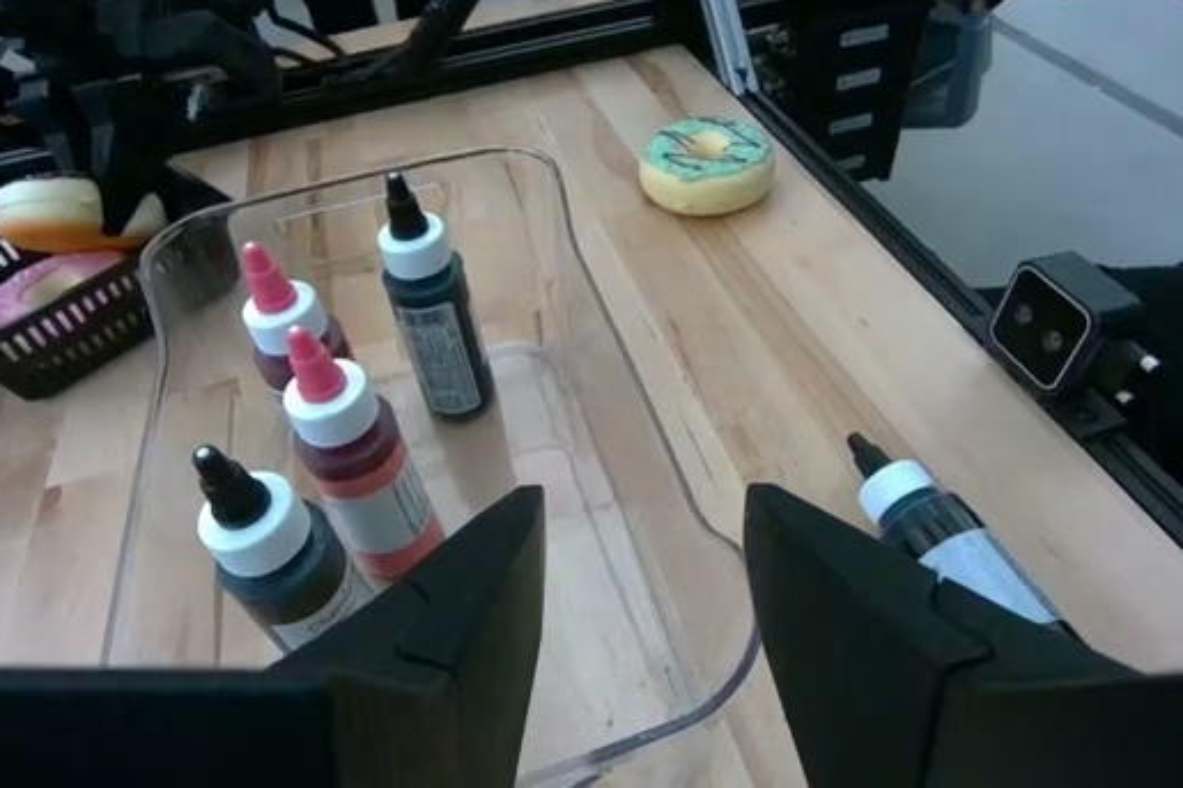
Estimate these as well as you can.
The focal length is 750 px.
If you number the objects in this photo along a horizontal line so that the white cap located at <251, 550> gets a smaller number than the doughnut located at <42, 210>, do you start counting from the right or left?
Right
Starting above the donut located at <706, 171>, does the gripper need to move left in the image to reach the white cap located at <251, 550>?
Yes
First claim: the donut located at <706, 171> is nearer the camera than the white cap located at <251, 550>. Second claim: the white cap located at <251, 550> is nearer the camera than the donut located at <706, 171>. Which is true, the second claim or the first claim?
The second claim
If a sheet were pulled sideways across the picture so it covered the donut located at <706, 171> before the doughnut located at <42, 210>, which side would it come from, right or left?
Right
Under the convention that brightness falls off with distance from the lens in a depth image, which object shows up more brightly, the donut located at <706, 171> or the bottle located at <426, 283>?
The bottle
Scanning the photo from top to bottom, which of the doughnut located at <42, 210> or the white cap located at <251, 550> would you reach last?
The white cap
